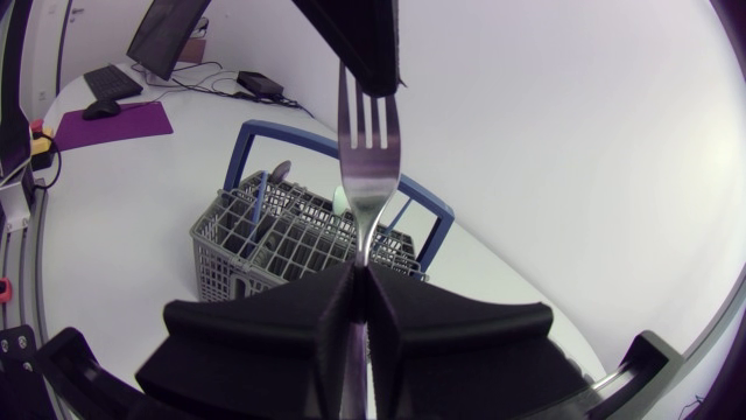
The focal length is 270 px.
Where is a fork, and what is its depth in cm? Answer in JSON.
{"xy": [368, 165], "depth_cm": 10.7}
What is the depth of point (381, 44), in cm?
8.7
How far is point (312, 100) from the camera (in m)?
0.992
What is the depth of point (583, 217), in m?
0.506
